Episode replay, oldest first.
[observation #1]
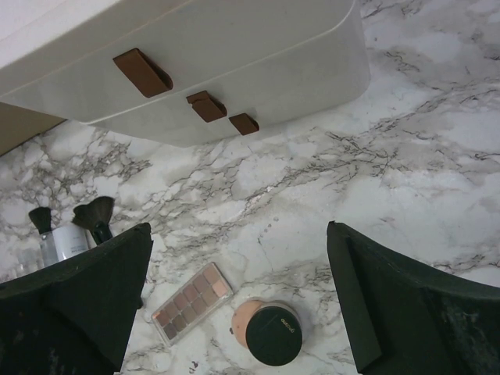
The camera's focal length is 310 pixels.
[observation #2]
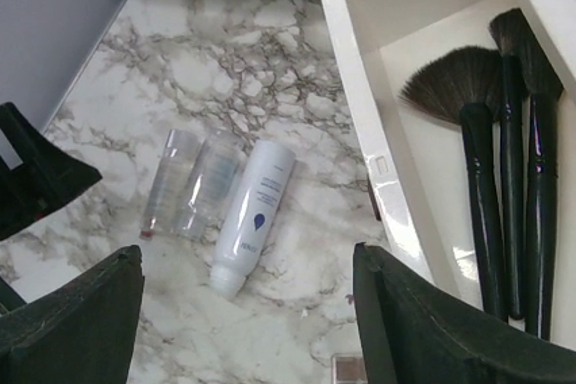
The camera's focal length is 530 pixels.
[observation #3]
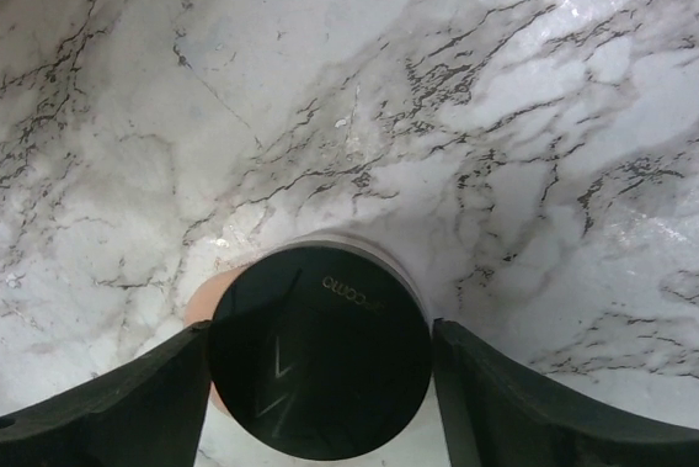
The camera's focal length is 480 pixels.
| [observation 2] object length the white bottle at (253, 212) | 15.5 cm. |
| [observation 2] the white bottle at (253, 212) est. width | 4.2 cm. |
